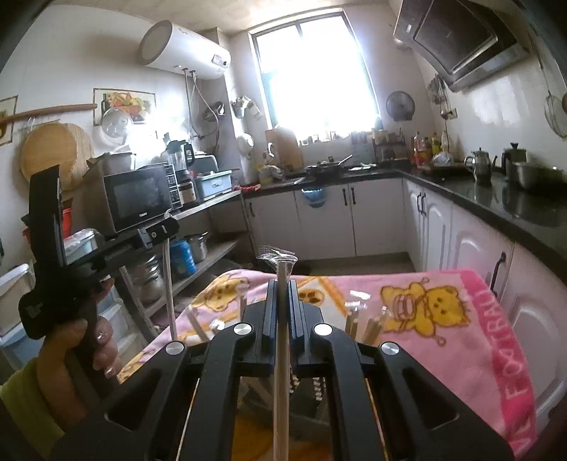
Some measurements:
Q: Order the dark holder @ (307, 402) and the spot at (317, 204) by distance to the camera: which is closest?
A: dark holder @ (307, 402)
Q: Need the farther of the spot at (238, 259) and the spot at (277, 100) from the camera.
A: spot at (277, 100)
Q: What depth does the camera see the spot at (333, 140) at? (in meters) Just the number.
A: 1.92
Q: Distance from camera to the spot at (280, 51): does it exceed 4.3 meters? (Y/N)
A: N
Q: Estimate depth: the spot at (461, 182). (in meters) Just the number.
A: 0.66
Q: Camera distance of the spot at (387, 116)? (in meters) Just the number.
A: 1.65
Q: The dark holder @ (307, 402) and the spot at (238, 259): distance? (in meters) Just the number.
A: 1.62
